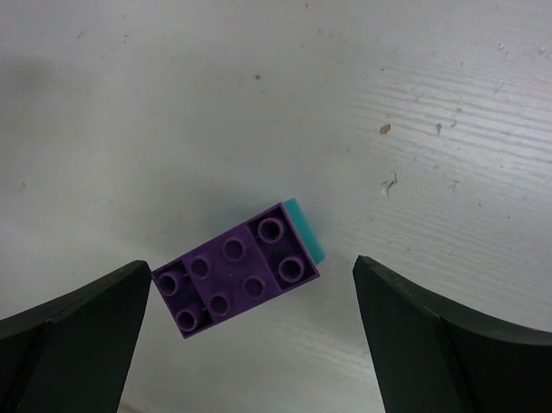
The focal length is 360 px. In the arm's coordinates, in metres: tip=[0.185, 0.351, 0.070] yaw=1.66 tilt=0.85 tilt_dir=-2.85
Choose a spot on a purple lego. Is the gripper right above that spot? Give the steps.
Purple lego: at (258, 260)
Where the gripper would land: (251, 266)
Error right in the picture ≈ 0.006 m
Error up in the picture ≈ 0.004 m
Picture right, in the arm's axes = (cos(yaw), sin(yaw)) = (cos(1.66), sin(1.66)) = (-0.089, 0.996)
Picture up, in the arm's axes = (-sin(yaw), cos(yaw)) = (-0.996, -0.089)
Move = error right × picture right + error up × picture up = 0.006 × (-0.089, 0.996) + 0.004 × (-0.996, -0.089) = (-0.005, 0.006) m
New position = tip + move = (0.185, 0.351) + (-0.005, 0.006) = (0.180, 0.357) m
Distance to move = √((-0.005)² + 0.006²) = 0.008 m
Lined up (within 0.02 m)? 0.008 < 0.02, so yes
